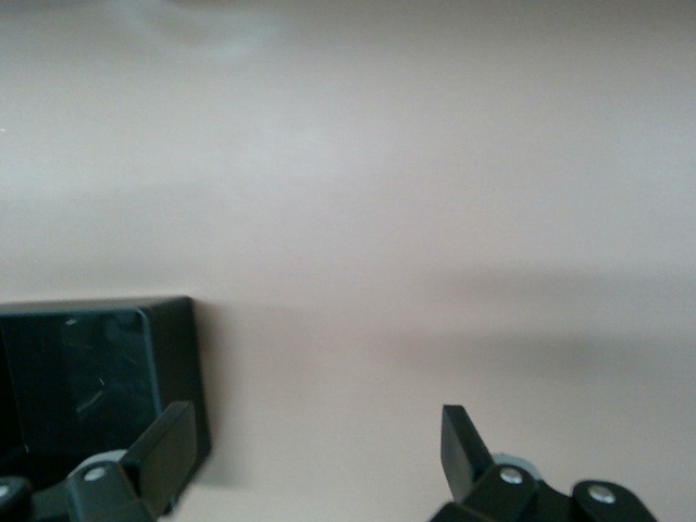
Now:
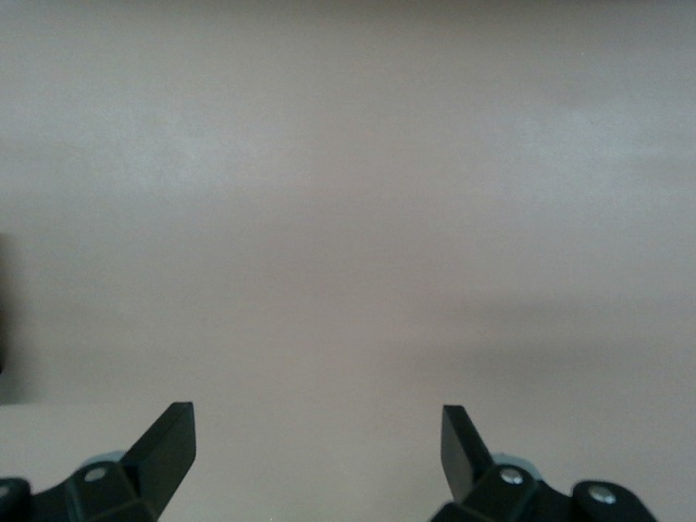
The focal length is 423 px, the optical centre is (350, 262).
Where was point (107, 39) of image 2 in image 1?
[351, 77]
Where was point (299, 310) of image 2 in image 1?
[576, 414]
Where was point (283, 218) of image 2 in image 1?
[564, 296]
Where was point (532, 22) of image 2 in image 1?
out of view
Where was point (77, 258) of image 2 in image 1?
[301, 333]
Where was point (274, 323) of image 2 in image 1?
[540, 427]
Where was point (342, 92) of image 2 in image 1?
[663, 130]
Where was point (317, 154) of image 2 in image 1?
[618, 215]
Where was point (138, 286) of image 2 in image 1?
[370, 370]
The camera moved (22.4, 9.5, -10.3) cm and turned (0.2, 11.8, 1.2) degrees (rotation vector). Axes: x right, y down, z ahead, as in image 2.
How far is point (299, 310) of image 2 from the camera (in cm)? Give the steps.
Match in image 1: (576, 414)
Lens distortion: small
Without the rotation = (576, 414) rotated by (-0.2, -11.8, -1.2) degrees = (477, 400)
Parallax in x = 477 - 299 = 178 px
Pixels from centre = 477 - 350 = 127 px
Depth = (focal length × move right - pixels from centre × move ahead) / parallax = (423 × 22.4 - 127 × (-10.3)) / 178 = (9475.2 - (-1308.1)) / 178 = 10783.3 / 178 = 60.6 cm
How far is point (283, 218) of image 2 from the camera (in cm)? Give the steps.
Match in image 1: (564, 296)
Lens distortion: small
Without the rotation = (564, 296) rotated by (-0.2, -11.8, -1.2) degrees = (464, 292)
Parallax in x = 464 - 283 = 181 px
Pixels from centre = 464 - 350 = 114 px
Depth = (focal length × move right - pixels from centre × move ahead) / parallax = (423 × 22.4 - 114 × (-10.3)) / 181 = (9475.2 - (-1174.2)) / 181 = 10649.4 / 181 = 58.8 cm
